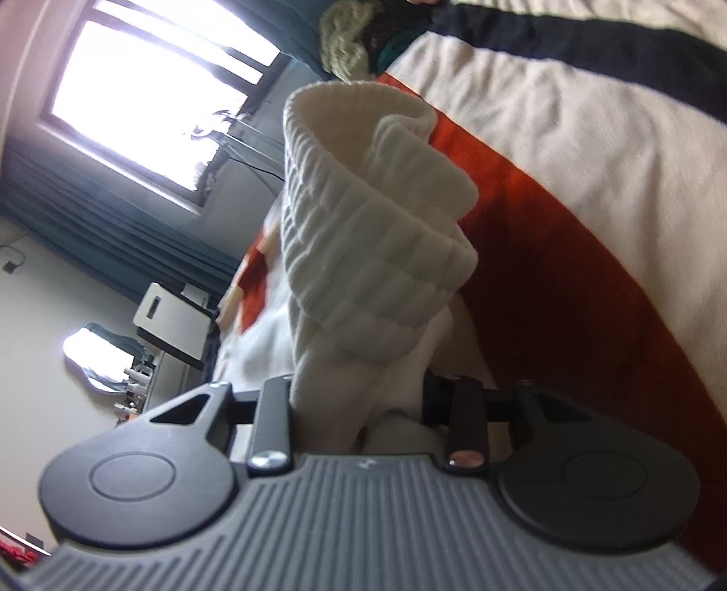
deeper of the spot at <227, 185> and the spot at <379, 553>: the spot at <227, 185>
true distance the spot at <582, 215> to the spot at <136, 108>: 222.1 centimeters
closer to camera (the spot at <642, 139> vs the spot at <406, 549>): the spot at <406, 549>
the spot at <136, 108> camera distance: 144.9 centimeters
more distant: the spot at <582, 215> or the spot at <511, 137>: the spot at <511, 137>
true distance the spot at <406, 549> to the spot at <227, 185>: 196.4 centimeters
